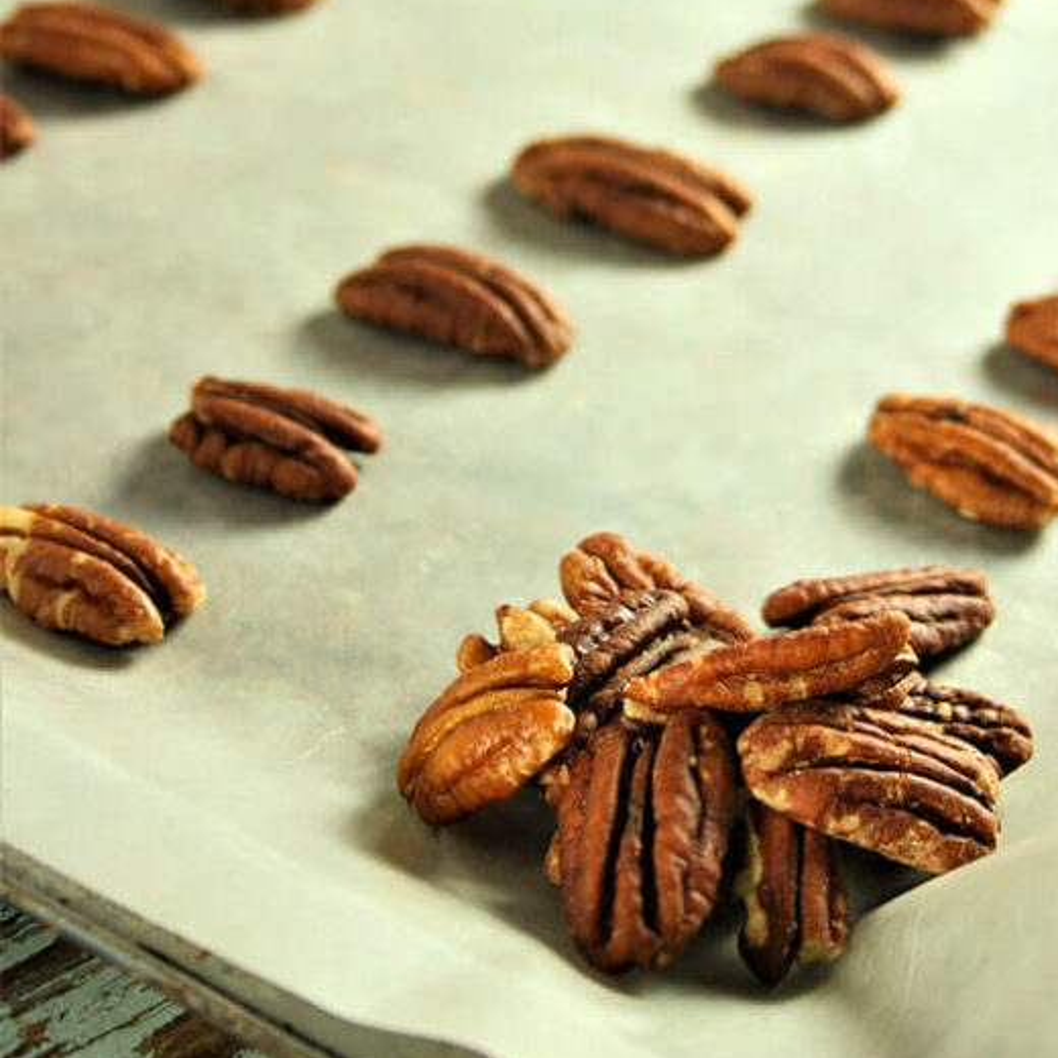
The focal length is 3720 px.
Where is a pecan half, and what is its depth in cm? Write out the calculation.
Position in the image: (776, 666)
Edges: (625, 702), (906, 637)
Apparent span = sqrt((906 - 625)^2 + (702 - 637)^2) = 288 px
Actual span ≈ 3.3 cm
Depth = focal length * actual span / apparent span = 3720 * 3.3 / 288 = 42.6 cm
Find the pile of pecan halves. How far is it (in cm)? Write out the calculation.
Position in the image: (723, 749)
Edges: (405, 755), (1030, 743)
Apparent span = sqrt((1030 - 405)^2 + (755 - 743)^2) = 625 px
Actual span ≈ 7.2 cm
Depth = focal length * actual span / apparent span = 3720 * 7.2 / 625 = 42.9 cm
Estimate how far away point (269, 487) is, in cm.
48.4
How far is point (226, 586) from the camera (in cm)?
46.9
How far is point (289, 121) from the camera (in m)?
0.566
